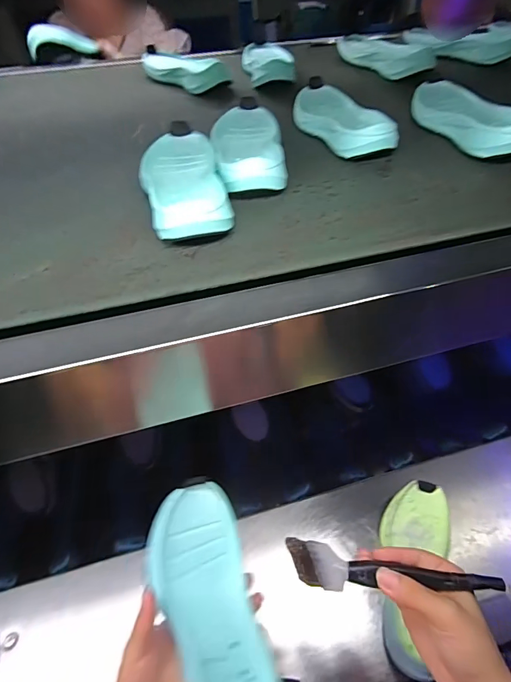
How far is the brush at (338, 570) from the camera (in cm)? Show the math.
Opposite edges: (286, 547), (505, 591)
Real size parallel to the image plane ≈ 17.9 cm
Size in the image = √((505 − 286)² + (591 − 547)²) = 223 px
Focal length ≈ 400 px
Depth = focal length × real size ÷ size in the image = 400 × 17.9 ÷ 223 = 32.1 cm
